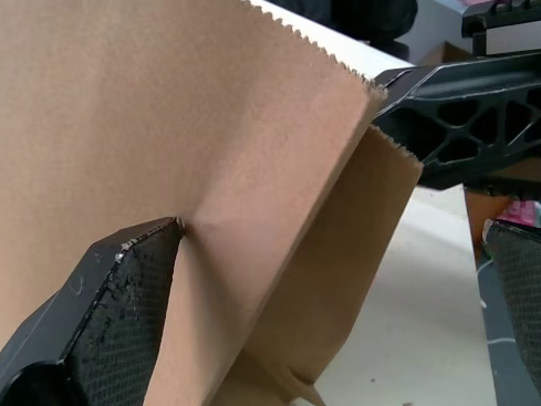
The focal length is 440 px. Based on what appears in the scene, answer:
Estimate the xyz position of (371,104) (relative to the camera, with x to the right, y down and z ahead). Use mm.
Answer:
(16, -15, 68)

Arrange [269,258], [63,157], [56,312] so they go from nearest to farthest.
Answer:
[56,312], [269,258], [63,157]

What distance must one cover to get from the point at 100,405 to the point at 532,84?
11.4 cm

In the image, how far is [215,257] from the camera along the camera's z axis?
0.093 metres

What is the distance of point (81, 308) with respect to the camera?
0.203 feet

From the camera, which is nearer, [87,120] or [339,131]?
[339,131]

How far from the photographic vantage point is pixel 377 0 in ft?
2.684

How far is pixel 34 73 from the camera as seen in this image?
0.111 metres

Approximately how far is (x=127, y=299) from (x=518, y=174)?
0.119 m

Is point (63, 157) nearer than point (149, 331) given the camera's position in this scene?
No

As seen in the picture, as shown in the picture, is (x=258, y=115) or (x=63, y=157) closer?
(x=258, y=115)

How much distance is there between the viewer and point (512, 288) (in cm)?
8.6

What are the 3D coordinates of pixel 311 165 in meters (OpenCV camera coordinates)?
(0.007, -0.007, 0.075)

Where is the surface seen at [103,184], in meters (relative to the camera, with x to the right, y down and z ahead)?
(-0.040, -0.005, 0.106)

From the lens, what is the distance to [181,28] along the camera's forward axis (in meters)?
0.089

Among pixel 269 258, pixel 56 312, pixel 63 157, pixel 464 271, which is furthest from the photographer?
pixel 464 271

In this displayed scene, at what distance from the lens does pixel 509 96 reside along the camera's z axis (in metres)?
0.102

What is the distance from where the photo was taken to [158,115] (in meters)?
0.096

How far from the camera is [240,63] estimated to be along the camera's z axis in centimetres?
8.4

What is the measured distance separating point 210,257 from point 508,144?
0.079m

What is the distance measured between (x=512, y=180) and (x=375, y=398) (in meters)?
0.123

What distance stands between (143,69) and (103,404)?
6.6cm

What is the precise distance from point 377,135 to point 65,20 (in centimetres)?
7.8
